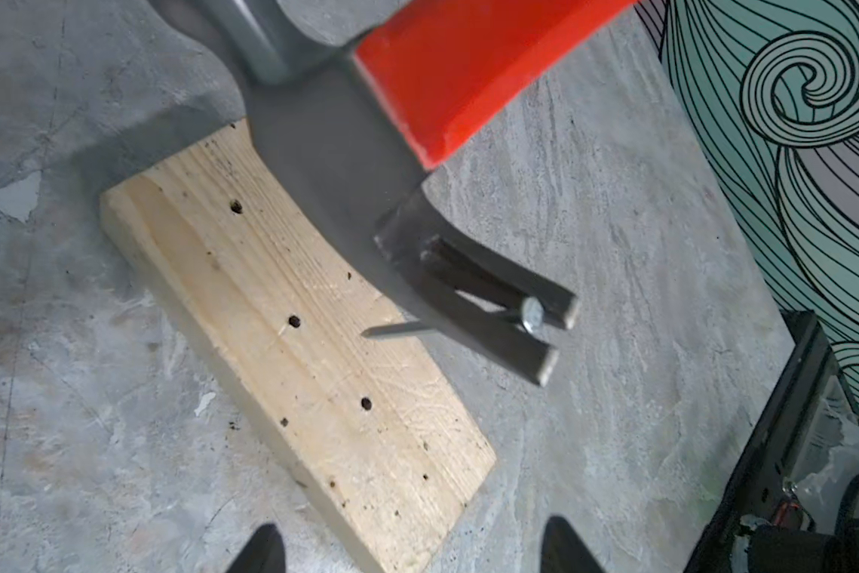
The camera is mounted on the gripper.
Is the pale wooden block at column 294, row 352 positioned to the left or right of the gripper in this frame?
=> left
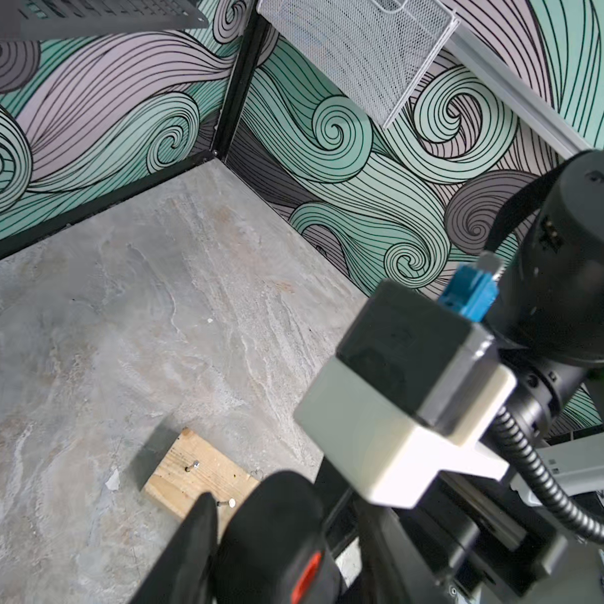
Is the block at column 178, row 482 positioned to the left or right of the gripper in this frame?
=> left
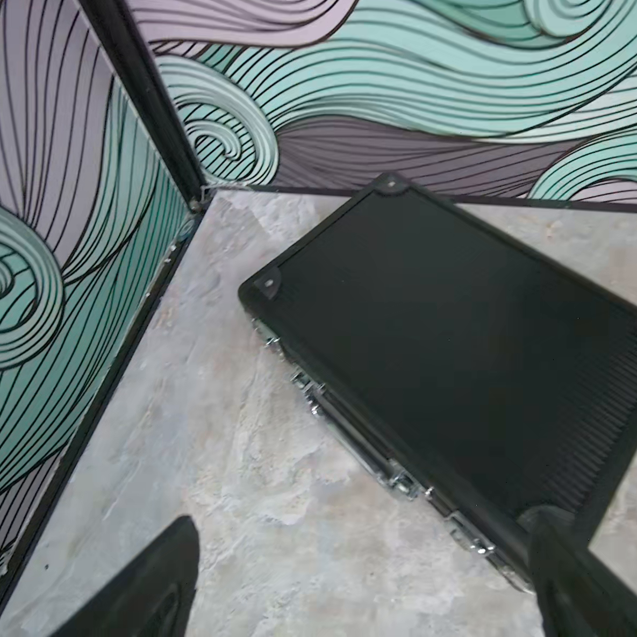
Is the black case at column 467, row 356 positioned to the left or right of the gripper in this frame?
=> right
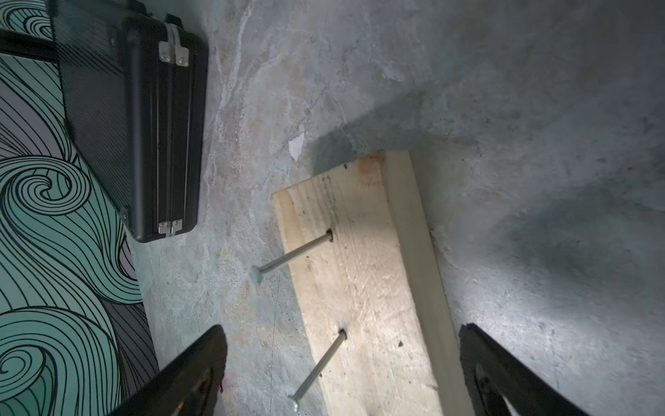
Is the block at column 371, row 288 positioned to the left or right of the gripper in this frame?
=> right
